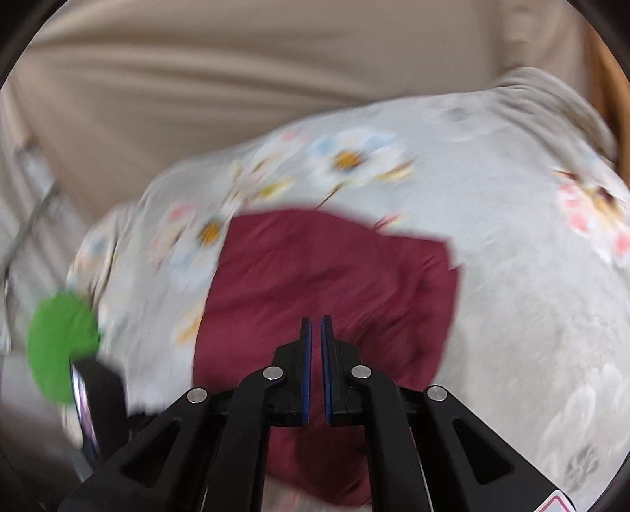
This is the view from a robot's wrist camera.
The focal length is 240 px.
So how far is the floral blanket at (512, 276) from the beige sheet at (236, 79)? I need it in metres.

Around 0.588 metres, point to point.

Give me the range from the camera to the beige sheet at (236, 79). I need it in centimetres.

I'd estimate 38.5 centimetres.

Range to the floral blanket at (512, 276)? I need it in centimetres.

20.8 centimetres, roughly.

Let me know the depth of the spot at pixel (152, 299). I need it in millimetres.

459 millimetres, roughly.

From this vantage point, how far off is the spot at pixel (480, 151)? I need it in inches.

Depth: 11.7 inches.

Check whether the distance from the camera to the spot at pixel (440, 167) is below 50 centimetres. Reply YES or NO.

YES

